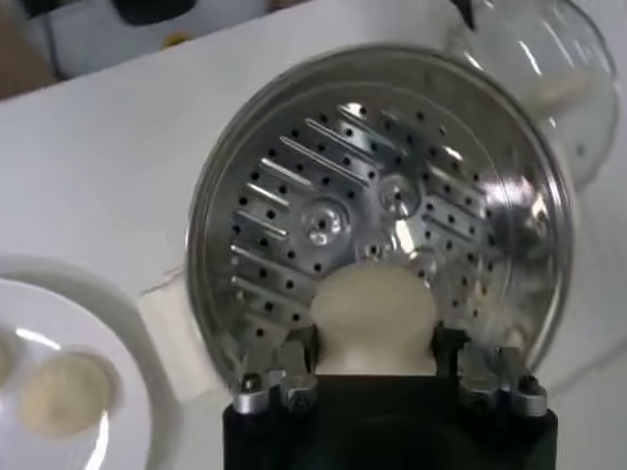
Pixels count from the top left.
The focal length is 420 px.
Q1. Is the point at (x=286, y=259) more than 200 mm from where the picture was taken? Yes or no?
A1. yes

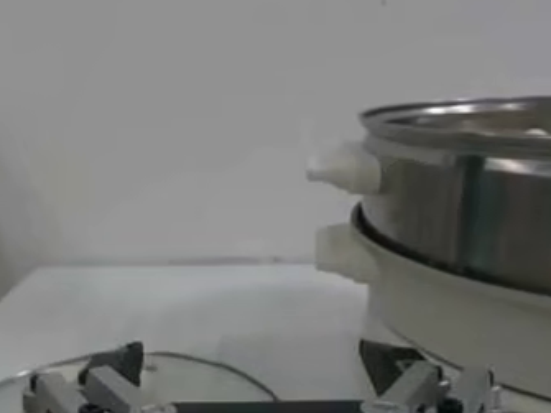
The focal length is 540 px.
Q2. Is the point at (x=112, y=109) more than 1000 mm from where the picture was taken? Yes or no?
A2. no

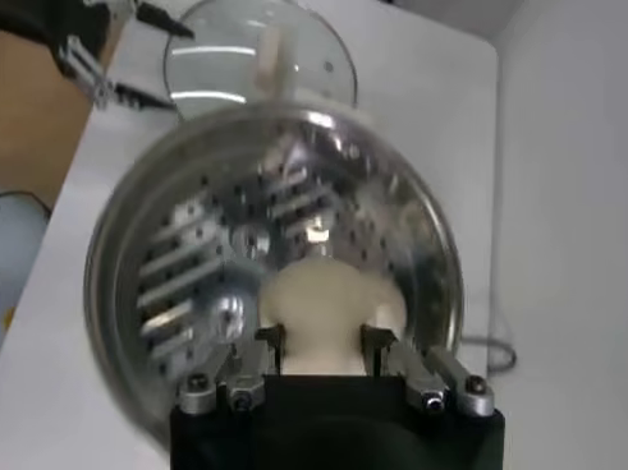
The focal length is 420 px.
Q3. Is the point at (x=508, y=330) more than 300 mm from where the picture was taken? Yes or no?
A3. yes

